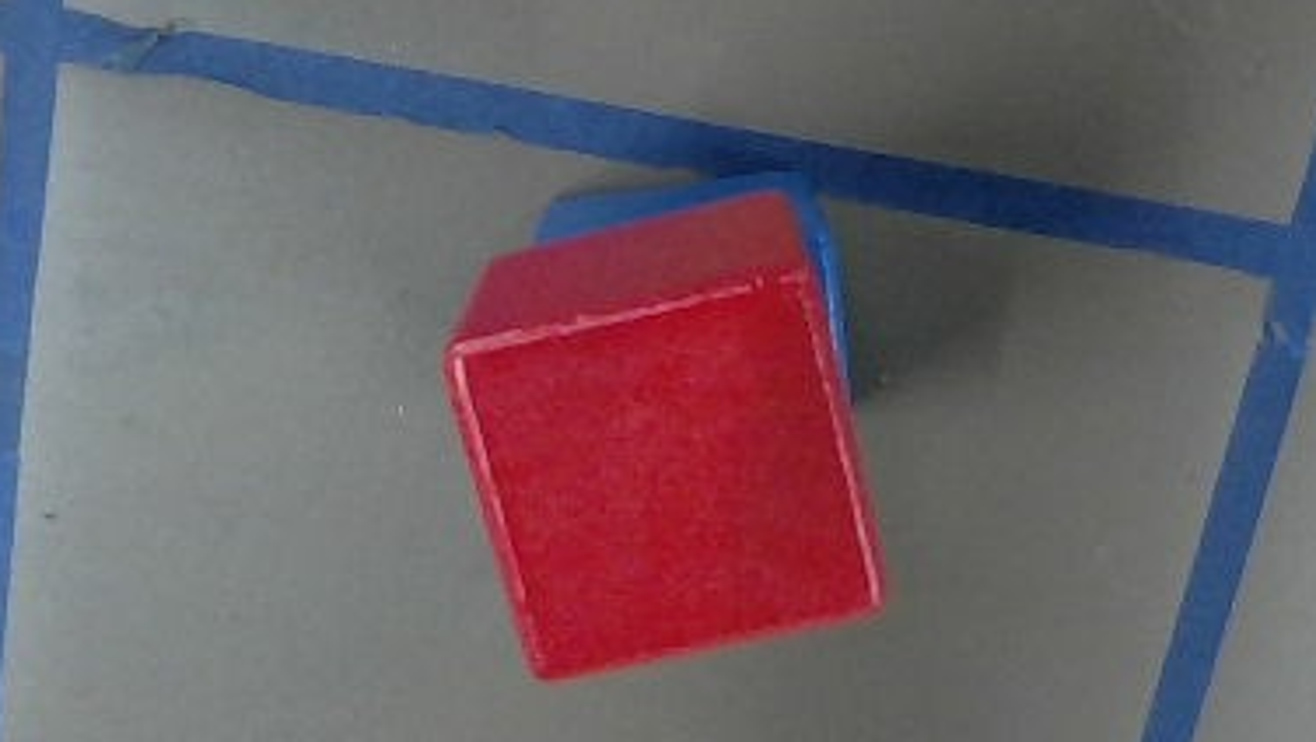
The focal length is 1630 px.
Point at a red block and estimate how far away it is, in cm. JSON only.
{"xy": [649, 390], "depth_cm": 20.8}
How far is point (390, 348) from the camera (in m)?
0.307
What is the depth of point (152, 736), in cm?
32.9
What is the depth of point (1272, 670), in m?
0.317
